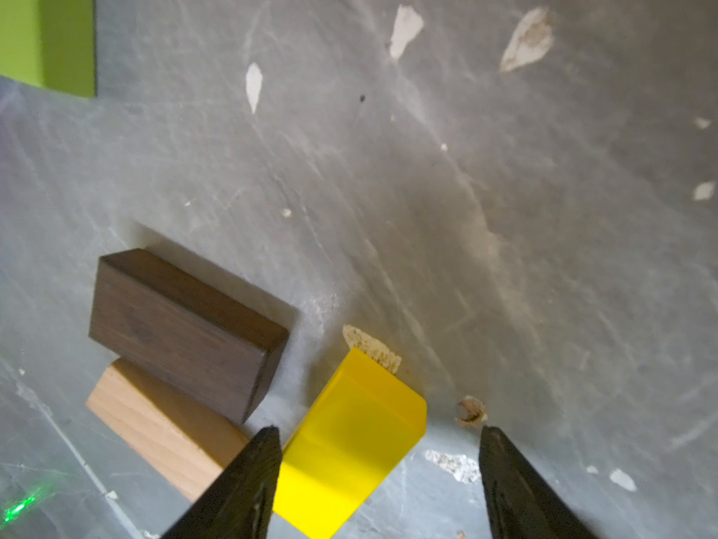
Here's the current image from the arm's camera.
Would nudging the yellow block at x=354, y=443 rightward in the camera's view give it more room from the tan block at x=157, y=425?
yes
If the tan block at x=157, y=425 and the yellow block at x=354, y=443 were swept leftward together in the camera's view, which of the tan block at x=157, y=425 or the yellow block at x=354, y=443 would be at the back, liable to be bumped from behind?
the yellow block
